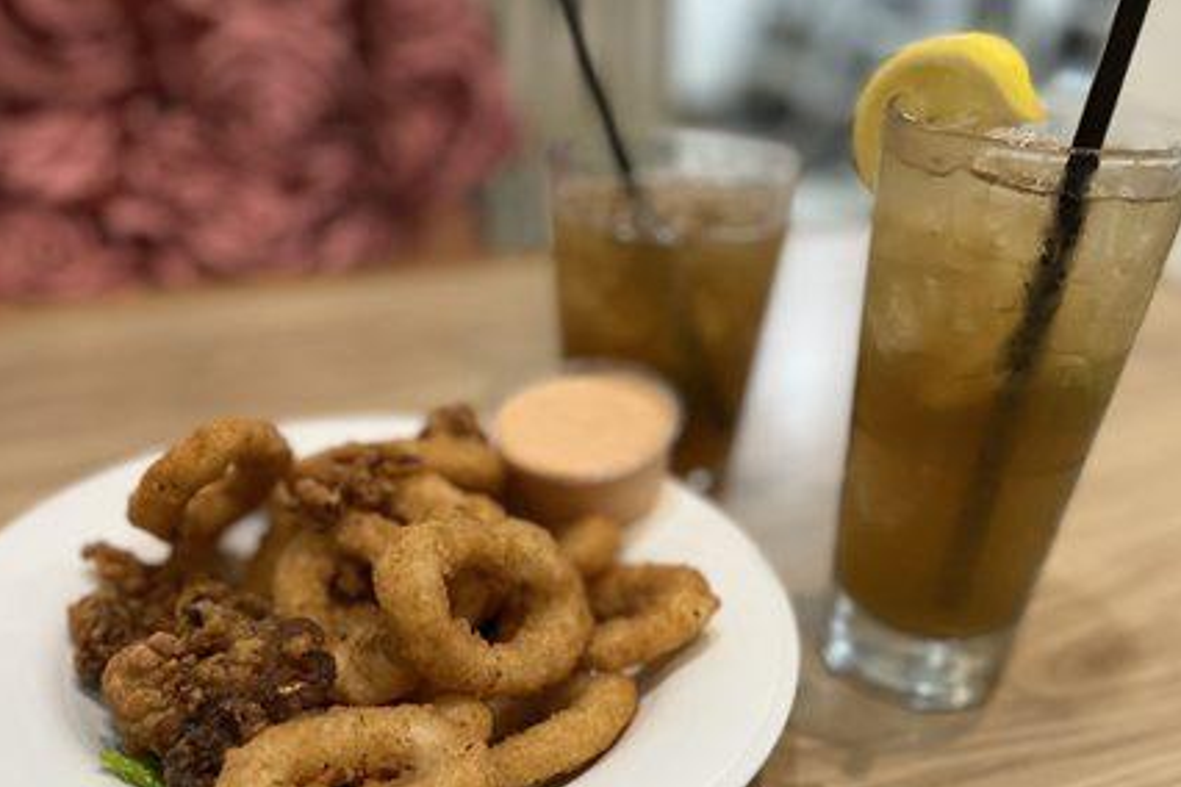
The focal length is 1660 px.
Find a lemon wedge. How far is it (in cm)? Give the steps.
Location: (943, 90)
Endpoints: (852, 120), (1027, 65)
Apparent span = √((1027 - 852)² + (120 - 65)²) = 183 px
Real span ≈ 5.0 cm
Distance = focal length × real span / apparent span = 1660 × 5.0 / 183 = 45.4 cm
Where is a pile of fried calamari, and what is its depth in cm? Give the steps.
Location: (364, 641)
Endpoints: (76, 647), (702, 624)
Apparent span = √((702 - 76)² + (647 - 624)²) = 626 px
Real span ≈ 17.5 cm
Distance = focal length × real span / apparent span = 1660 × 17.5 / 626 = 46.4 cm
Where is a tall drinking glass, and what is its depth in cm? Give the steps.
Location: (963, 403)
Endpoints: (891, 691), (1052, 142)
Apparent span = √((1052 - 891)² + (691 - 142)²) = 572 px
Real span ≈ 16.4 cm
Distance = focal length × real span / apparent span = 1660 × 16.4 / 572 = 47.6 cm
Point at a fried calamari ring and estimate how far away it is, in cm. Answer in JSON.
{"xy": [353, 785], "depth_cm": 43.3}
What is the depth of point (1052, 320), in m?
0.451
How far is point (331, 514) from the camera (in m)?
0.504
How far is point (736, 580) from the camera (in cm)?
50.7
